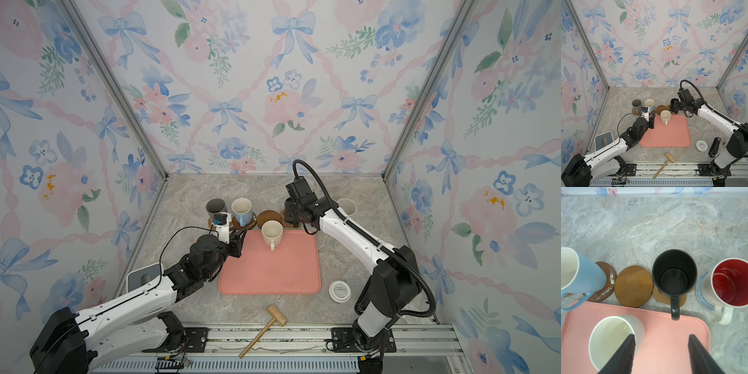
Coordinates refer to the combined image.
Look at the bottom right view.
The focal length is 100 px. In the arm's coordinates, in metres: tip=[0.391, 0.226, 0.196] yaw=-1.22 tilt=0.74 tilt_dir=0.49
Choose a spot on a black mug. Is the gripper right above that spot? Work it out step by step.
Black mug: pixel (674, 272)
Going straight down, the gripper lands at: (669, 321)
Gap right in the picture ≈ 0.018 m
Gap up in the picture ≈ 0.116 m
Picture right, in the arm's axes = (cos(yaw), sin(yaw)) = (cos(-1.22), sin(-1.22)) = (0.344, -0.939)
Picture up, in the arm's axes = (-sin(yaw), cos(yaw)) = (0.939, 0.344)
Move = gap right × picture right + gap up × picture up = 0.018 × (0.344, -0.939) + 0.116 × (0.939, 0.344) = (0.115, 0.023) m
Goal = tip + move = (0.391, 0.226) + (0.115, 0.023) = (0.506, 0.249) m
Length of the move = √(0.115² + 0.023²) = 0.117 m
Lined up (within 0.02 m)? 0.117 ≥ 0.02, so no
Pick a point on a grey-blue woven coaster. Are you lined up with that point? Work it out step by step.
Grey-blue woven coaster: pixel (699, 291)
Going straight down, the gripper lands at: (669, 321)
Gap right in the picture ≈ 0.078 m
Gap up in the picture ≈ 0.068 m
Picture right, in the arm's axes = (cos(yaw), sin(yaw)) = (cos(-1.22), sin(-1.22)) = (0.344, -0.939)
Picture up, in the arm's axes = (-sin(yaw), cos(yaw)) = (0.939, 0.344)
Move = gap right × picture right + gap up × picture up = 0.078 × (0.344, -0.939) + 0.068 × (0.939, 0.344) = (0.091, -0.050) m
Goal = tip + move = (0.391, 0.226) + (0.091, -0.050) = (0.482, 0.176) m
Length of the move = √(0.091² + (-0.050)²) = 0.104 m
Lined up (within 0.02 m)? 0.104 ≥ 0.02, so no
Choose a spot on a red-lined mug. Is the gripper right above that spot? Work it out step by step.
Red-lined mug: pixel (735, 282)
Going straight down, the gripper lands at: (669, 321)
Gap right in the picture ≈ 0.157 m
Gap up in the picture ≈ 0.083 m
Picture right, in the arm's axes = (cos(yaw), sin(yaw)) = (cos(-1.22), sin(-1.22)) = (0.344, -0.939)
Picture up, in the arm's axes = (-sin(yaw), cos(yaw)) = (0.939, 0.344)
Move = gap right × picture right + gap up × picture up = 0.157 × (0.344, -0.939) + 0.083 × (0.939, 0.344) = (0.132, -0.119) m
Goal = tip + move = (0.391, 0.226) + (0.132, -0.119) = (0.523, 0.107) m
Length of the move = √(0.132² + (-0.119)²) = 0.178 m
Lined up (within 0.02 m)? 0.178 ≥ 0.02, so no
